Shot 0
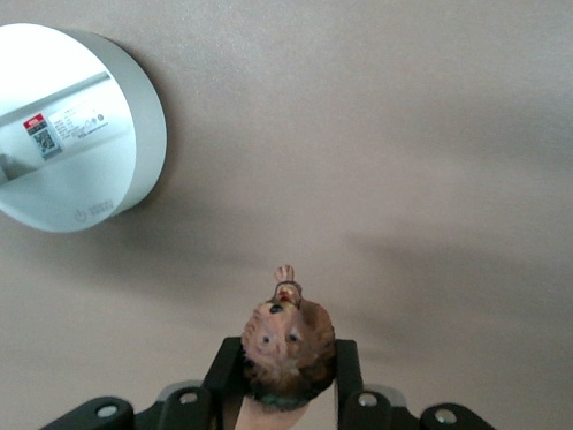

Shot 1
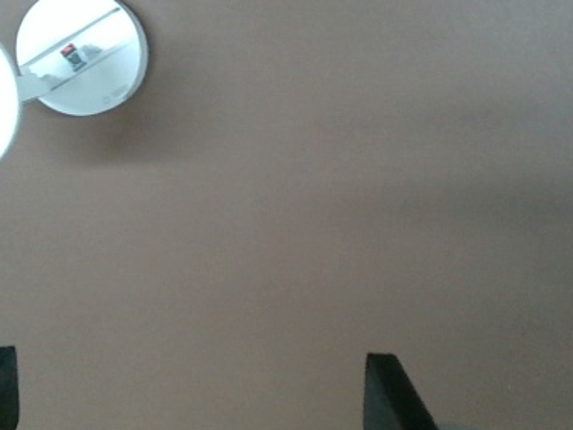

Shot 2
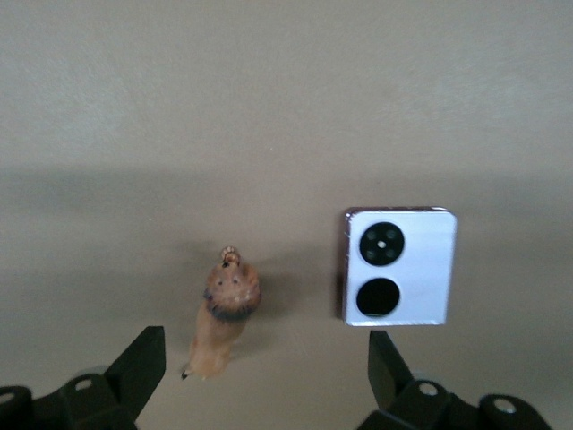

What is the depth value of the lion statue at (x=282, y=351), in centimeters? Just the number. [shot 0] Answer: 13.3
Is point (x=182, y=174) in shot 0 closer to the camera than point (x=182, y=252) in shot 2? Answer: no
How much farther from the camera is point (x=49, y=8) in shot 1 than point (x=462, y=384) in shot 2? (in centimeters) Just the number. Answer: 23.0
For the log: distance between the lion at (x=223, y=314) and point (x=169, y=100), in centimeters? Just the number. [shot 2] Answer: 14.0
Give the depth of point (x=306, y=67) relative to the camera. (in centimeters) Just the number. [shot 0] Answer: 25.1
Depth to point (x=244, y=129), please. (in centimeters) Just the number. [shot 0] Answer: 26.9
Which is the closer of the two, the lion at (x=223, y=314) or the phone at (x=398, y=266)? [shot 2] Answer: lion
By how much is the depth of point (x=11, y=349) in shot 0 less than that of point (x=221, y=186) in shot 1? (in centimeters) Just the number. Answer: 23.1
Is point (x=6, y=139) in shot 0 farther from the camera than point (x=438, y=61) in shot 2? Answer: yes
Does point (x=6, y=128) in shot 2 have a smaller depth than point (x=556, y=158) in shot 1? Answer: yes
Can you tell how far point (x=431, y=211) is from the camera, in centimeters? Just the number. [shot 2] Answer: 23.2
